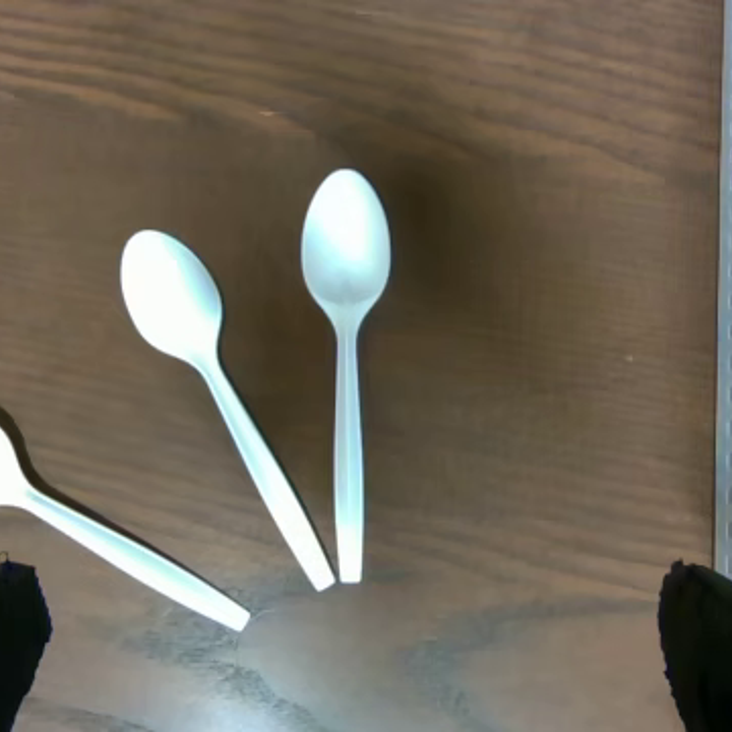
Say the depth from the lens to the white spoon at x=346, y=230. The white spoon at x=346, y=230 has a depth from the camera of 27.9 centimeters.
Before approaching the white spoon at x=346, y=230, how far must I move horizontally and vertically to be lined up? In the plane perpendicular to the gripper's axis, the tool must move to align with the white spoon at x=346, y=230 by 0.1 centimeters to the right and 0.1 centimeters up.
